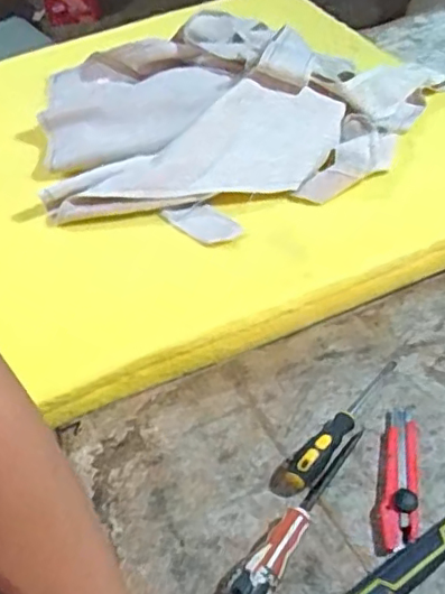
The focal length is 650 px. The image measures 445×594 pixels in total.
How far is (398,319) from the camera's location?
735 mm

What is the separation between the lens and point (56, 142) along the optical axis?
3.043 feet

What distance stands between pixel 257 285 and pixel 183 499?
25.8cm

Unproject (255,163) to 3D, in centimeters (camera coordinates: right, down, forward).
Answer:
(4.1, -16.7, 81.7)

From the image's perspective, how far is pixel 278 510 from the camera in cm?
58.3

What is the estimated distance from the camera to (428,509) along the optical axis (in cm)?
58.5

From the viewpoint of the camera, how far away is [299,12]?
3.459ft

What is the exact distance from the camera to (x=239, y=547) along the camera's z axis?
562 millimetres

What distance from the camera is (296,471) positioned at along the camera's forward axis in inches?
23.12

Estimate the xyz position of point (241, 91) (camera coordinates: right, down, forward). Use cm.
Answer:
(2.5, -26.6, 85.1)

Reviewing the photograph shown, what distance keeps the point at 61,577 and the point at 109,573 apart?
0.101 ft

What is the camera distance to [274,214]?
2.581ft

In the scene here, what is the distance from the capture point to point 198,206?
0.801 meters

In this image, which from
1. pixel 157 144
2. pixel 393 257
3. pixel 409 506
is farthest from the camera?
pixel 157 144

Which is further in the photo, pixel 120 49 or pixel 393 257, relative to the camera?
pixel 120 49

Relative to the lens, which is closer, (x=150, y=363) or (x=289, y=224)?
(x=150, y=363)

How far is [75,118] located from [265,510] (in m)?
0.615

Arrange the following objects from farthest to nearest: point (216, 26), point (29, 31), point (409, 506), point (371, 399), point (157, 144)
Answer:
1. point (29, 31)
2. point (216, 26)
3. point (157, 144)
4. point (371, 399)
5. point (409, 506)

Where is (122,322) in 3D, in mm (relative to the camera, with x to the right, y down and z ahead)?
(-121, 31, 787)

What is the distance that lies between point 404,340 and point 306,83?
1.186 ft

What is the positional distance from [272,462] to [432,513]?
0.151 metres

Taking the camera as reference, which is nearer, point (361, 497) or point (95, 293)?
point (361, 497)

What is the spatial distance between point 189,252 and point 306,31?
453 mm
